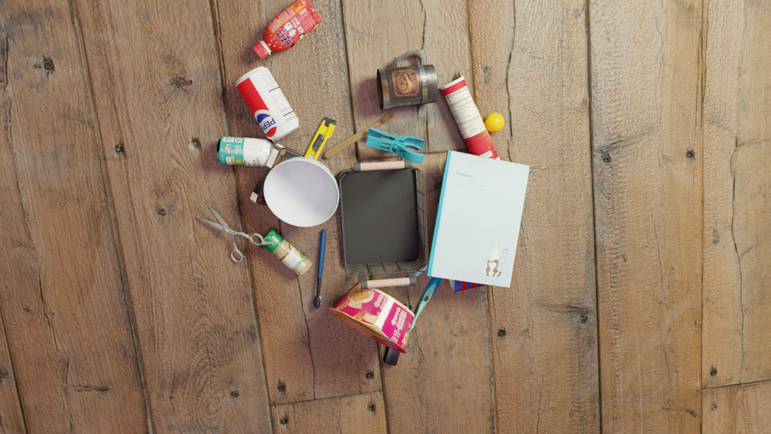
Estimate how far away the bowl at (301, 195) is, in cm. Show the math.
Edge pixels: (263, 190), (339, 191)
Physical size across the line of sight ≈ 14.9 cm
Size in pixels = √((339 - 263)² + (191 - 190)²) = 76 px
Focal length ≈ 550 px
Distance = focal length × physical size / size in pixels = 550 × 14.9 / 76 = 107.8 cm
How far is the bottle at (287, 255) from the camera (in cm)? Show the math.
Edge pixels: (265, 234), (307, 271)
Physical size across the line of sight ≈ 11.3 cm
Size in pixels = √((307 - 265)² + (271 - 234)²) = 56 px
Distance = focal length × physical size / size in pixels = 550 × 11.3 / 56 = 111.0 cm
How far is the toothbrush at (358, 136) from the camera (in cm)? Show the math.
Edge pixels: (323, 157), (394, 114)
Physical size across the line of sight ≈ 16.9 cm
Size in pixels = √((394 - 323)² + (157 - 114)²) = 83 px
Distance = focal length × physical size / size in pixels = 550 × 16.9 / 83 = 112.0 cm
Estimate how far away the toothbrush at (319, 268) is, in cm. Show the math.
Edge pixels: (323, 229), (317, 308)
Physical size across the line of sight ≈ 16.6 cm
Size in pixels = √((323 - 317)² + (308 - 229)²) = 79 px
Distance = focal length × physical size / size in pixels = 550 × 16.6 / 79 = 115.6 cm
